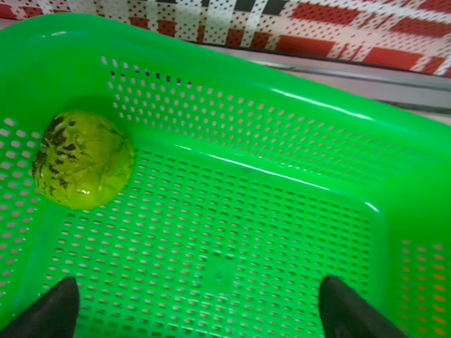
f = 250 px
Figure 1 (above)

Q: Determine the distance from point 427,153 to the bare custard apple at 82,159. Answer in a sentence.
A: distance from point 427,153 to the bare custard apple at 82,159 is roughly 9.1 in
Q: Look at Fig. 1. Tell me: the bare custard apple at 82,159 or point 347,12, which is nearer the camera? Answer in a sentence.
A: Between the bare custard apple at 82,159 and point 347,12, the one closer to the camera is the bare custard apple at 82,159.
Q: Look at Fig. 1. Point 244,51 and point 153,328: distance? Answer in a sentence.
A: Point 244,51 and point 153,328 sit about 11.1 in from each other.
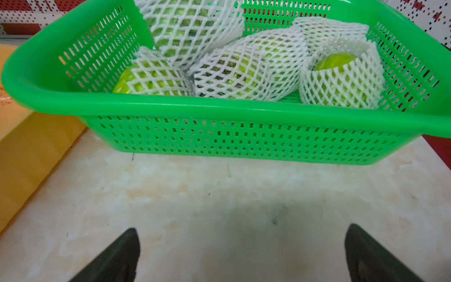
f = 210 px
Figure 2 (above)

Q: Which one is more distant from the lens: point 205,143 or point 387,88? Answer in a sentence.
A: Ranking point 205,143 and point 387,88 by depth, the farther comes out as point 387,88.
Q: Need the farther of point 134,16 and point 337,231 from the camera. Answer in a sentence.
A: For point 134,16 versus point 337,231, the deeper object is point 134,16.
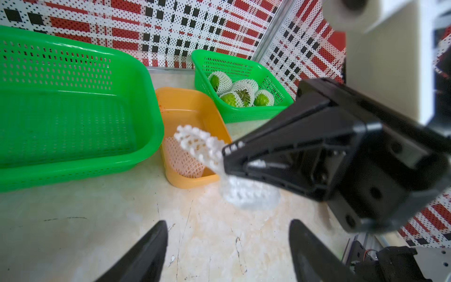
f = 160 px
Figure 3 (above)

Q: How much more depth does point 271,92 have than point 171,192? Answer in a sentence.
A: The offset in depth of point 271,92 relative to point 171,192 is 14.4 in.
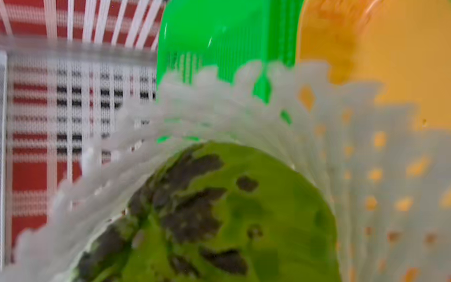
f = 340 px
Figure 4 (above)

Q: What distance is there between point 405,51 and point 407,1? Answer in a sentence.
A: The straight-line distance between point 405,51 and point 407,1 is 1.4 in.
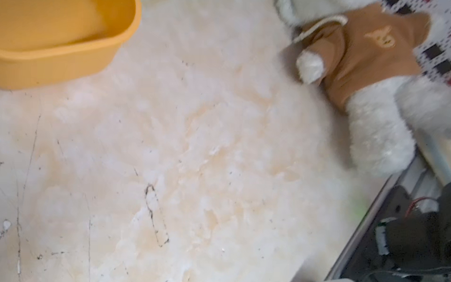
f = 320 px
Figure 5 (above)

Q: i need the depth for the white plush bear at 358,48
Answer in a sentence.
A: The range from the camera to the white plush bear at 358,48 is 18.8 in.
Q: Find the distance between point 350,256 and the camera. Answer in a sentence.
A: The depth of point 350,256 is 16.7 in.
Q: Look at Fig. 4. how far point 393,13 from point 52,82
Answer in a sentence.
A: As the crow flies, point 393,13 to point 52,82 is 29.8 in.
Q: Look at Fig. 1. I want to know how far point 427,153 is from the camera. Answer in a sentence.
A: Looking through the camera, point 427,153 is about 7.2 in away.
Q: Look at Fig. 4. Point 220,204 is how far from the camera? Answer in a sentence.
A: Point 220,204 lies at roughly 3.2 in from the camera.
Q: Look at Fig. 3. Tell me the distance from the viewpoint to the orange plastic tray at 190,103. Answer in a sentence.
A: The orange plastic tray at 190,103 sits 17.7 in from the camera.
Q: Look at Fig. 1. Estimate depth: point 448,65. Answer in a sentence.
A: The camera depth at point 448,65 is 13.2 in.
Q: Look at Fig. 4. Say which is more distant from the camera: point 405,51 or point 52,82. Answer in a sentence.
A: Looking at point 405,51 and point 52,82, the one further back is point 52,82.
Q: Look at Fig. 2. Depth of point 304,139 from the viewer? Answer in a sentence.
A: Looking through the camera, point 304,139 is about 6.8 in away.
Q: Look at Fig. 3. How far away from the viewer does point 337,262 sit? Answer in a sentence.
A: The estimated depth of point 337,262 from the camera is 2.5 in.
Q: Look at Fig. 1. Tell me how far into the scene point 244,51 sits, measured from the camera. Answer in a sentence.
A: Point 244,51 appears at a camera distance of 11.6 in.
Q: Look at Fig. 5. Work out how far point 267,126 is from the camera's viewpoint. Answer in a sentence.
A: The camera sees point 267,126 at a depth of 16.9 in.
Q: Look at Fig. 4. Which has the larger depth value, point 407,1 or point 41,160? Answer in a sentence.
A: Depth comparison of point 407,1 and point 41,160: the farther is point 41,160.
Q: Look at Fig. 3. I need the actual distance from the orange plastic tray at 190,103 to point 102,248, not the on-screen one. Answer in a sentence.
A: Measured in 3D, the distance from the orange plastic tray at 190,103 to point 102,248 is 13.3 in.
